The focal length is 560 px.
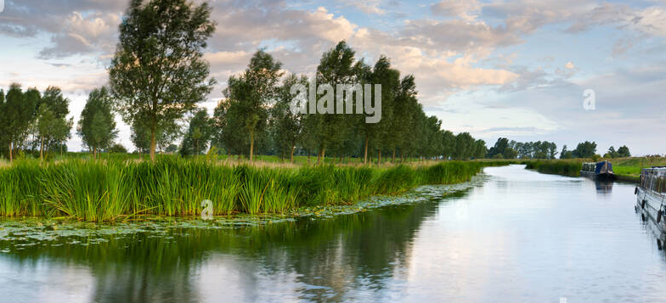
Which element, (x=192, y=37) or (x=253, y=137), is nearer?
(x=192, y=37)

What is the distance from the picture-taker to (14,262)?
12130 mm

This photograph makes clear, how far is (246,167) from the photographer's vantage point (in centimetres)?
2250

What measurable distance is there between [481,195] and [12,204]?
3113 centimetres

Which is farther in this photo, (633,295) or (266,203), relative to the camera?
(266,203)

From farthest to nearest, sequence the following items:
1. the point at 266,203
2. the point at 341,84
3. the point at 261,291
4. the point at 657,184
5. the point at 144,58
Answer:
the point at 341,84 > the point at 144,58 > the point at 657,184 > the point at 266,203 > the point at 261,291

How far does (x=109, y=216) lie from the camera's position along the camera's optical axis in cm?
1824

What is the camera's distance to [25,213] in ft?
62.1

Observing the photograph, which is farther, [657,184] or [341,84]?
[341,84]

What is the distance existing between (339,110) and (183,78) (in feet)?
47.5

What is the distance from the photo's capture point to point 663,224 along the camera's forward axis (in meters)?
20.4

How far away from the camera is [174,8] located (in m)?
41.9

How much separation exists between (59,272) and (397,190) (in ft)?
93.2

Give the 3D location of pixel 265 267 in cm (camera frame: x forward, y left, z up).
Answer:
(1213, 146, -251)

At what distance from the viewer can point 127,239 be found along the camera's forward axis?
602 inches

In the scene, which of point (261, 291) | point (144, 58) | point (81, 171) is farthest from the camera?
point (144, 58)

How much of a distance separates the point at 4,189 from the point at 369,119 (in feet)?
132

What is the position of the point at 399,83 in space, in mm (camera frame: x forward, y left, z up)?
(65313, -7812, 7993)

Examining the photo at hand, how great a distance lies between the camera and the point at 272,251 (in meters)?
14.2

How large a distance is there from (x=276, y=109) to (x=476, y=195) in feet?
144

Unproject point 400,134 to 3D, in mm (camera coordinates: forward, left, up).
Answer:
(63315, -7656, 1950)

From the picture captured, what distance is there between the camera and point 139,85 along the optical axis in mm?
40252

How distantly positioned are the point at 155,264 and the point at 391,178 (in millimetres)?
26117
